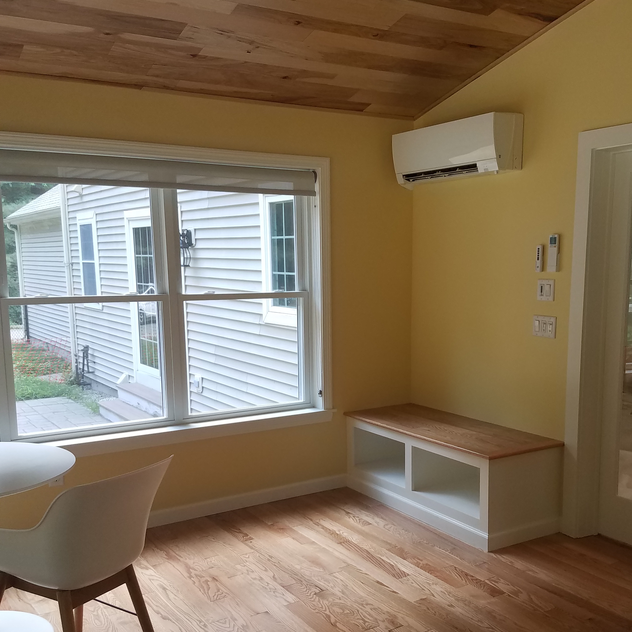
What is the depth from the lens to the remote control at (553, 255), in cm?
398.4
